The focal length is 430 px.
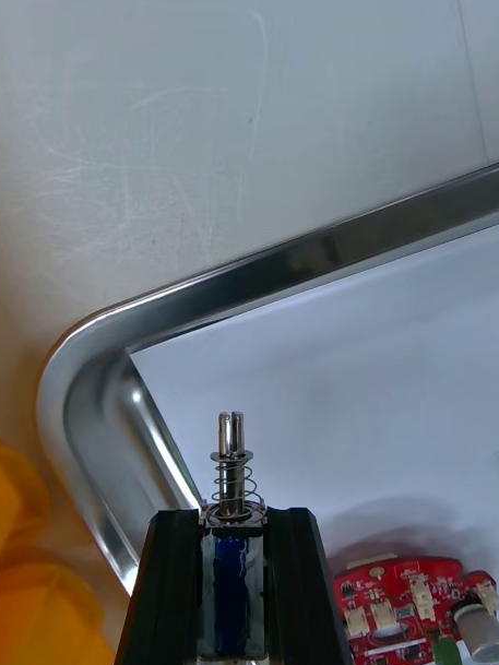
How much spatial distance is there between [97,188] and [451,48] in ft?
0.380

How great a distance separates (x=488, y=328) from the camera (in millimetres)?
153

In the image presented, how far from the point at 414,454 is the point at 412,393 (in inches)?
1.06

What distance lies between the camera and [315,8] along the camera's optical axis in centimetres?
12.1

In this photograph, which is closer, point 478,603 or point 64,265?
point 64,265

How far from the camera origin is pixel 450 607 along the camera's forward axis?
0.184 meters

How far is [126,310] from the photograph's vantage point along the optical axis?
4.66 inches

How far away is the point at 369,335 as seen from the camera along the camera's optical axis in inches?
6.00

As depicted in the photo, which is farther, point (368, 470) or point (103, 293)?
point (368, 470)

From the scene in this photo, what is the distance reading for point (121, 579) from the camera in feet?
0.486

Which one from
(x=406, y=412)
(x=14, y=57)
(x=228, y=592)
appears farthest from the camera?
(x=406, y=412)

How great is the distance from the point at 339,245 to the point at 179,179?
0.057 m

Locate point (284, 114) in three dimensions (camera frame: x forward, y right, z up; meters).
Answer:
(0.130, 0.011, 0.067)

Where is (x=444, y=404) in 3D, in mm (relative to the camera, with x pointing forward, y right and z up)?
(163, 73, -27)

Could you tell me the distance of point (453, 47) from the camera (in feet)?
0.412

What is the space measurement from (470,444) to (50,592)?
178 millimetres

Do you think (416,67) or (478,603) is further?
(478,603)

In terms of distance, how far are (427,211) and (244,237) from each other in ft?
0.186

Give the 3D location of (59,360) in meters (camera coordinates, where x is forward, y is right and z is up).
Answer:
(0.123, -0.055, -0.008)

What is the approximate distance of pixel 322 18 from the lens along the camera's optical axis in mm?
122

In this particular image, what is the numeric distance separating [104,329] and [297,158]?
0.259ft

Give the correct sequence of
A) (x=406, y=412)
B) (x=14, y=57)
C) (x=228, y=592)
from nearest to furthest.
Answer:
(x=228, y=592), (x=14, y=57), (x=406, y=412)

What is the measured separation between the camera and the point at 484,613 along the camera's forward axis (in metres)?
0.178
